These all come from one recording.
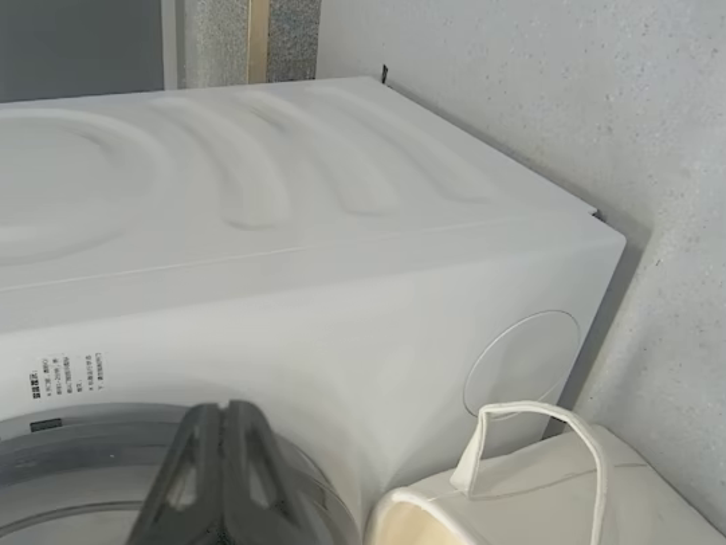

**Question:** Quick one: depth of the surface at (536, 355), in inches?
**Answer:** 21.7 in.

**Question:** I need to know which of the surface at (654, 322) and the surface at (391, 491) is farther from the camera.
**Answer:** The surface at (654, 322).

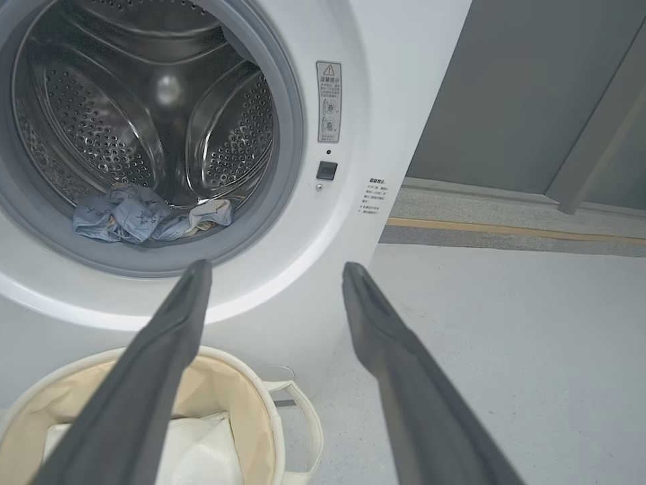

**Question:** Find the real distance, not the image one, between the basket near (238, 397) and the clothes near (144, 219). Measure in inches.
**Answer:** 11.8 in.

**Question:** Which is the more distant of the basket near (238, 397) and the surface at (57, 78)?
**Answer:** The surface at (57, 78).

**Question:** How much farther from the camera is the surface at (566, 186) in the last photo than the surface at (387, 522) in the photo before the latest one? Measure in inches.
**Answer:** 58.5 in.

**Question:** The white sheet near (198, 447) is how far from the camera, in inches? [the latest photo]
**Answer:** 18.4 in.

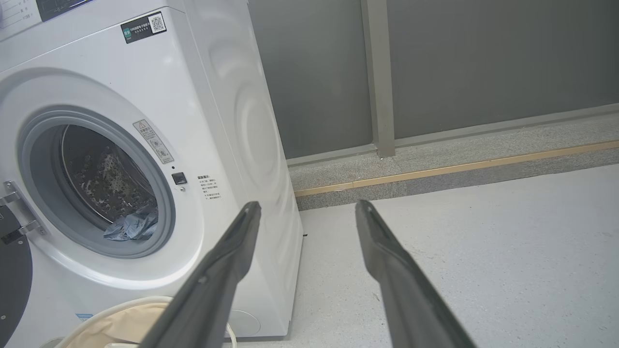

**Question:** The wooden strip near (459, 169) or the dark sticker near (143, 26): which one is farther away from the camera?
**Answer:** The wooden strip.

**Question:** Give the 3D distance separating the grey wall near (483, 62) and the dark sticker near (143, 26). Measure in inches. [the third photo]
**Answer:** 61.0 in.

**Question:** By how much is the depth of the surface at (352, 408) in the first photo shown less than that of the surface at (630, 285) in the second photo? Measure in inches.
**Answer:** 45.0 in.

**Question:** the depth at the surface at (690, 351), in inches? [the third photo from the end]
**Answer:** 23.5 in.

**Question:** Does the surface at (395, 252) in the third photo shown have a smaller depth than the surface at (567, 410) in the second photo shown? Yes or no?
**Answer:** Yes.

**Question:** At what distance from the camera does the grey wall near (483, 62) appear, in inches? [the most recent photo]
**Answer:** 48.5 in.

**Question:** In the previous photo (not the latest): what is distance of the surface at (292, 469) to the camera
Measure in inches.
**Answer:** 21.6 in.

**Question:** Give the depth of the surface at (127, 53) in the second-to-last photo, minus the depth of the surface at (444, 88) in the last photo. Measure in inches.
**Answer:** -28.1 in.

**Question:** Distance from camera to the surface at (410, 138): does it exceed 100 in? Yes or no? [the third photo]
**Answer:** No.

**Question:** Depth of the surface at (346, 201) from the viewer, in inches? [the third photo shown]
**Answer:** 47.2 in.

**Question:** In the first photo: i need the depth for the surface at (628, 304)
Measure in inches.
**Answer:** 25.6 in.

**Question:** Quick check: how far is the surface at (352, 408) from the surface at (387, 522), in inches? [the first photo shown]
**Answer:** 5.2 in.

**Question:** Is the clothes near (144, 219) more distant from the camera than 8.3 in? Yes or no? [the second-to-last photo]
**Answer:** Yes.

